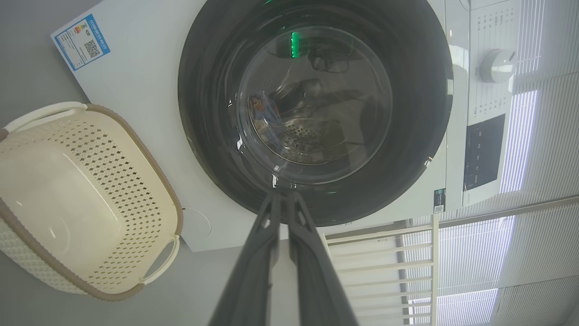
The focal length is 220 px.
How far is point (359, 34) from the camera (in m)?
0.353
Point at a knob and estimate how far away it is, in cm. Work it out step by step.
Location: (497, 65)
Endpoints: (492, 82), (501, 49)
Size in pixels = √((501 − 492)² + (82 − 49)²) = 34 px
True size ≈ 5.4 cm
Distance from the camera = focal length × true size ÷ size in pixels = 220 × 5.4 ÷ 34 = 34.9 cm
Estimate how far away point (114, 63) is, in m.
0.409
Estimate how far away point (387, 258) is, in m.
1.659
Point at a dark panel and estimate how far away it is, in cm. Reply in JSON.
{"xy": [483, 151], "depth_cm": 42.5}
